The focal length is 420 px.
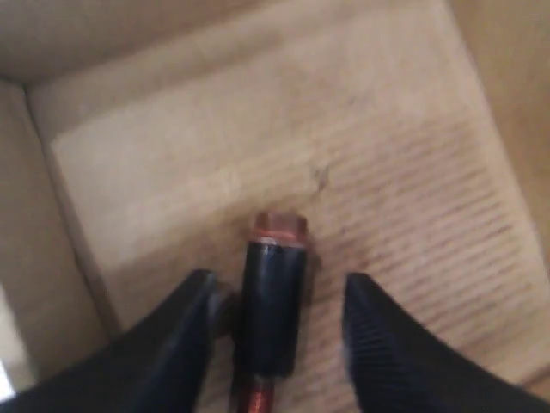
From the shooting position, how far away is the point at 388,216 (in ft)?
0.47

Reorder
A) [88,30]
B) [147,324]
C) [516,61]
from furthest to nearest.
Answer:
1. [516,61]
2. [88,30]
3. [147,324]

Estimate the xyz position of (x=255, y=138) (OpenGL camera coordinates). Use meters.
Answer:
(-0.007, 0.016, -0.137)

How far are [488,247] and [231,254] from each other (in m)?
0.09

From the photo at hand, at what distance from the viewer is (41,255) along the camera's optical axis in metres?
0.10

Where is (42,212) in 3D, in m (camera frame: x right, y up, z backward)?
(-0.061, -0.006, -0.111)

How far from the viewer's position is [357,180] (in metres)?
0.14

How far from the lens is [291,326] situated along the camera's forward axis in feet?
0.39

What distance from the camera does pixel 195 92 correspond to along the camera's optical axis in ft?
0.44

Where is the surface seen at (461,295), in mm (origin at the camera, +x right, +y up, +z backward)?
(63, -36, -145)

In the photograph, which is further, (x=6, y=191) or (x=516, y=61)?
(x=516, y=61)

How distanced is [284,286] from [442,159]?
0.07m

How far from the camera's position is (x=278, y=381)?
0.439ft

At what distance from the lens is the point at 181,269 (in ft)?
0.43

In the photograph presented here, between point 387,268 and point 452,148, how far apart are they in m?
0.05

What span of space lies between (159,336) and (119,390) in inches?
0.72

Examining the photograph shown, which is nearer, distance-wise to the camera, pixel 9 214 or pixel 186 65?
pixel 9 214

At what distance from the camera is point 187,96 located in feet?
0.44

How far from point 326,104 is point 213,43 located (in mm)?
41

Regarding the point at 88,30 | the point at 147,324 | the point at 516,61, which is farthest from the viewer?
the point at 516,61

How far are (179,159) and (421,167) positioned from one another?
0.08 m

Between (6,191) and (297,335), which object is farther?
(297,335)

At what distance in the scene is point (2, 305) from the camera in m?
0.09
